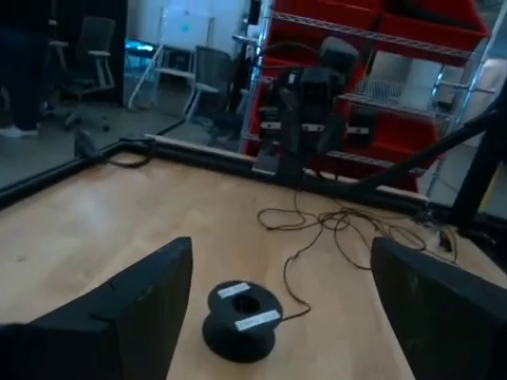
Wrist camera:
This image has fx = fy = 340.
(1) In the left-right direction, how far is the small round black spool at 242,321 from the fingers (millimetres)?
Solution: 19 to the left
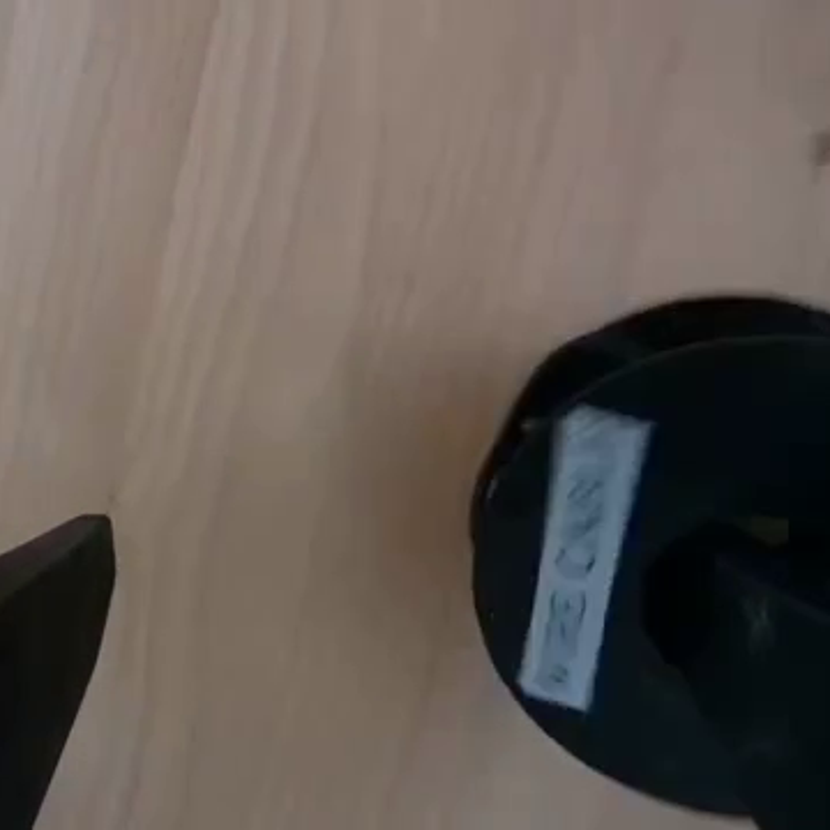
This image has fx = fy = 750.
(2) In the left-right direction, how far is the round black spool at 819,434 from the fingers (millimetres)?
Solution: 54 to the right
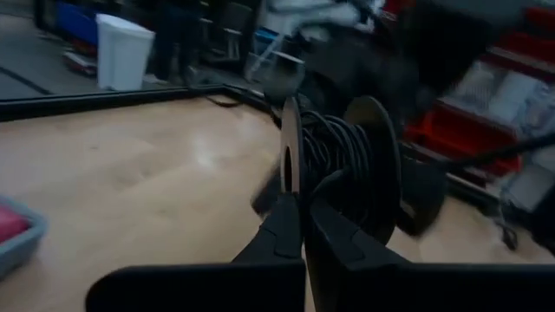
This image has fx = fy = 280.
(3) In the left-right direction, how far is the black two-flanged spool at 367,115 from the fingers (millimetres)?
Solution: 33 to the right
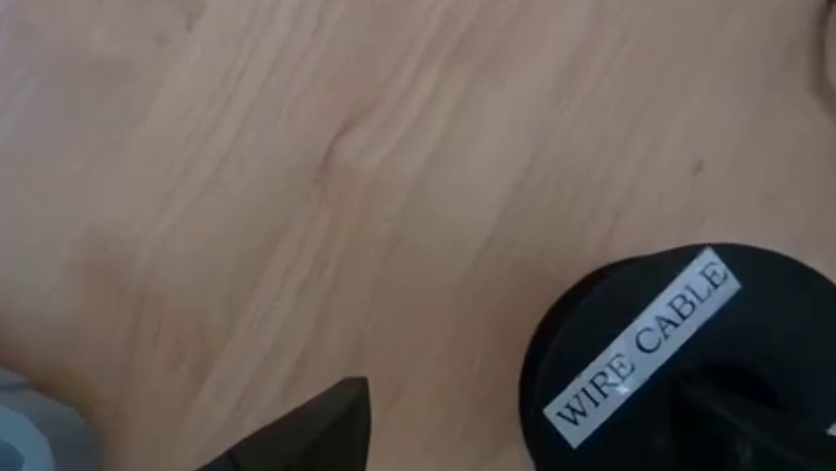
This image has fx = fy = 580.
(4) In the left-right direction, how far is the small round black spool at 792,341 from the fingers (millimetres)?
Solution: 48 to the right
